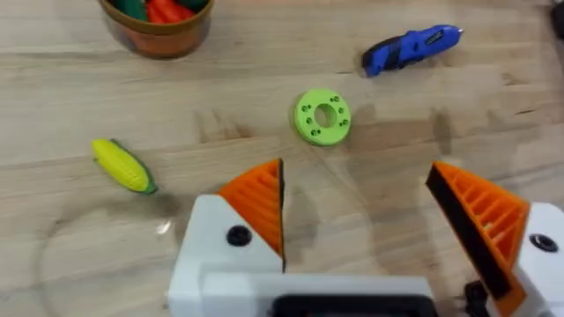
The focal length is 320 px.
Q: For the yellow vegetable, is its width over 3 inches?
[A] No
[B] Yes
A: A
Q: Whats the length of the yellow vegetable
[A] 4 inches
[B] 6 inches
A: A
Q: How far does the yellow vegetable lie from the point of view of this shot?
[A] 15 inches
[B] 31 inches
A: A
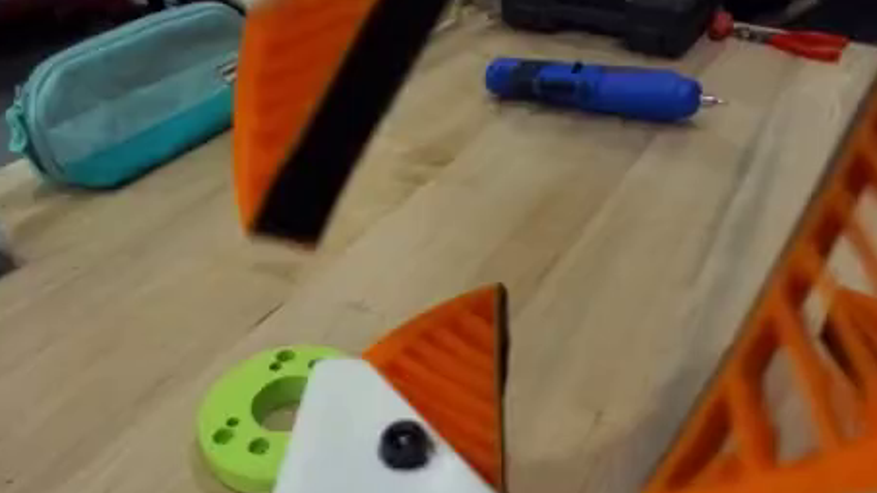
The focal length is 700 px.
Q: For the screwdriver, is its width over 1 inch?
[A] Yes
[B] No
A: A
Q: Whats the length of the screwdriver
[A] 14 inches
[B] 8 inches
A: B
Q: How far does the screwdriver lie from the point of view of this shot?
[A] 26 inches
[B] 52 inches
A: A
